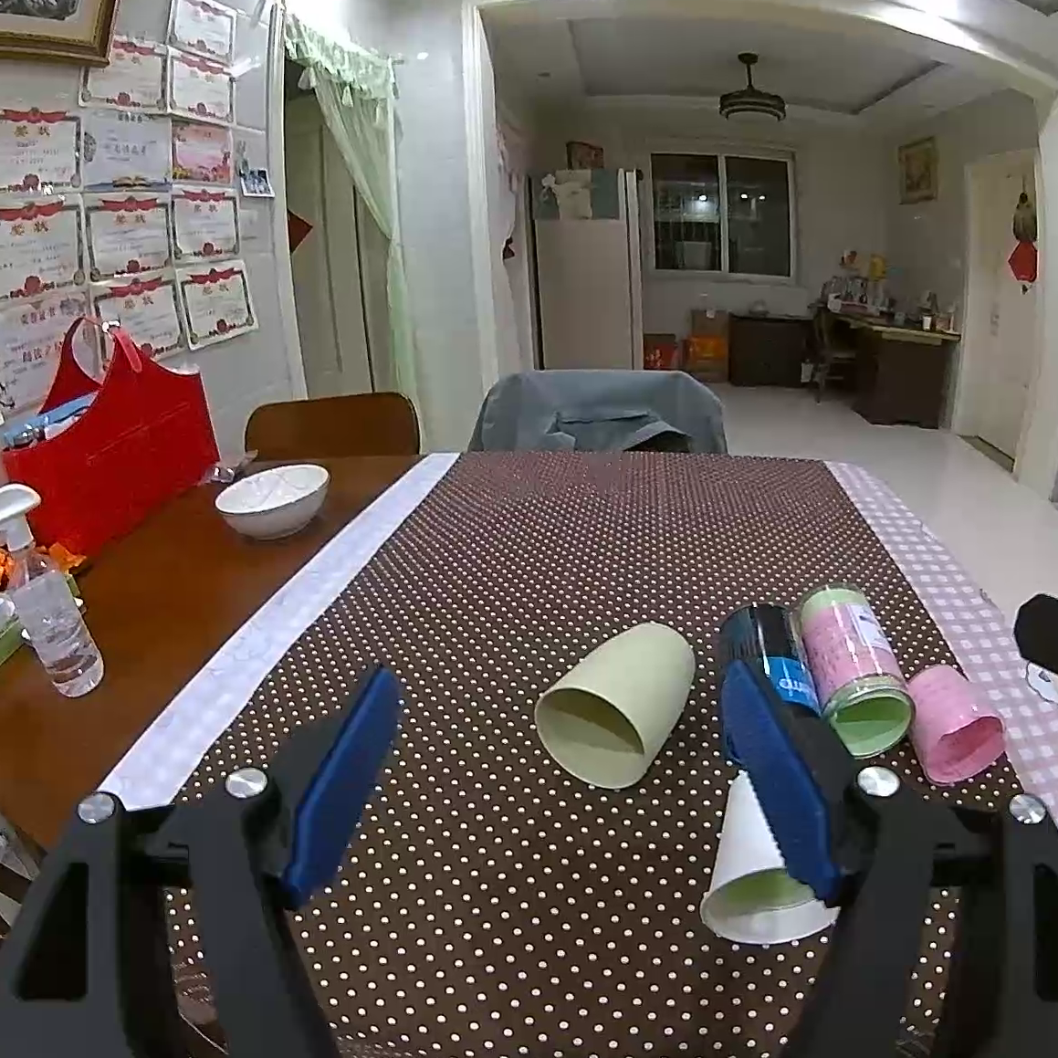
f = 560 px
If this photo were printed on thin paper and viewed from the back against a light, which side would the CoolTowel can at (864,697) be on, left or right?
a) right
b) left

b)

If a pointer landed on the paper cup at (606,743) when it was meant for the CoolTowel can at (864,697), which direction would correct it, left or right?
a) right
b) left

a)

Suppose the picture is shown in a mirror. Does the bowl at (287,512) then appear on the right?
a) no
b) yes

b)

